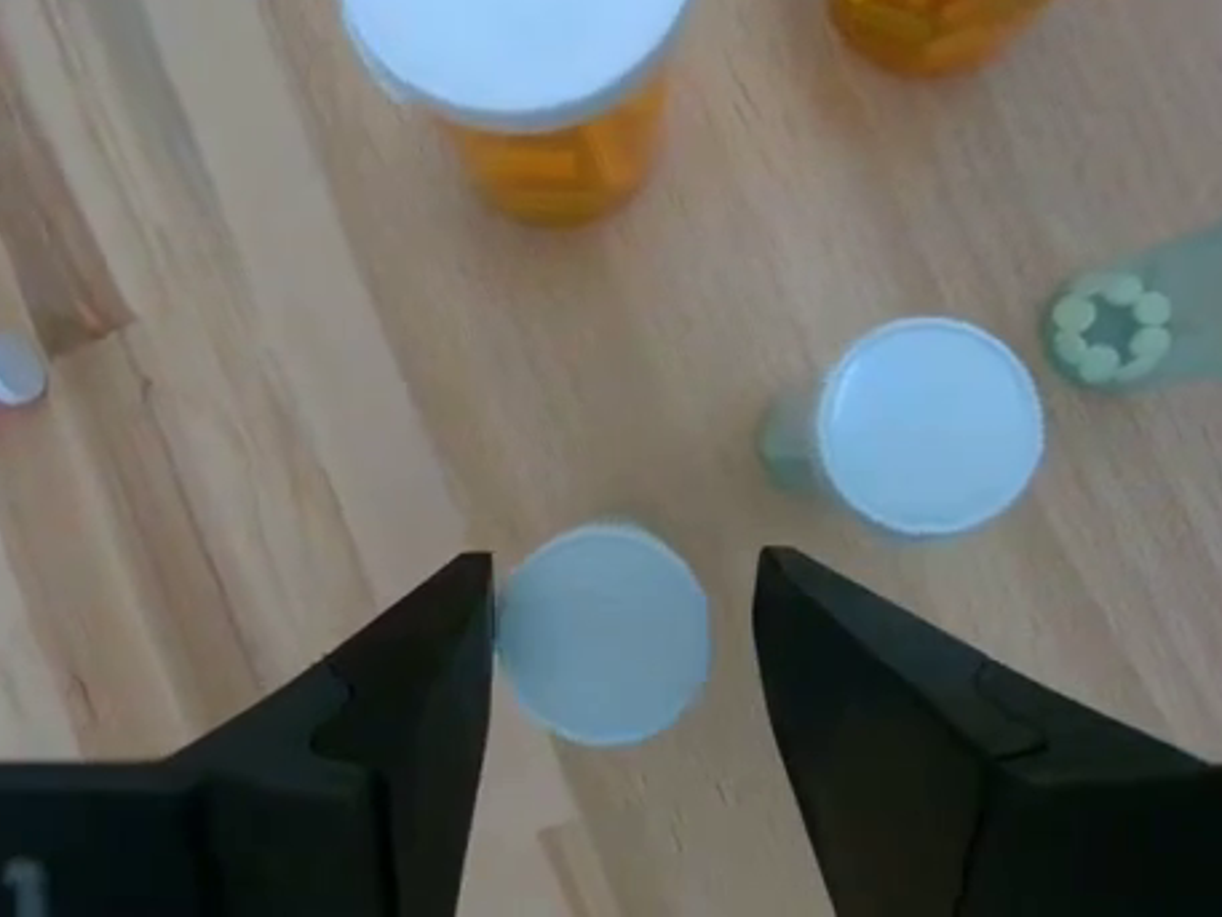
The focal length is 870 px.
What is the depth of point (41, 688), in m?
0.33
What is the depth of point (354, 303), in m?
0.32
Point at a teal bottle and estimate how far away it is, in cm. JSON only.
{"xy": [600, 632], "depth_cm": 10.1}
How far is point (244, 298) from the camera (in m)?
0.32
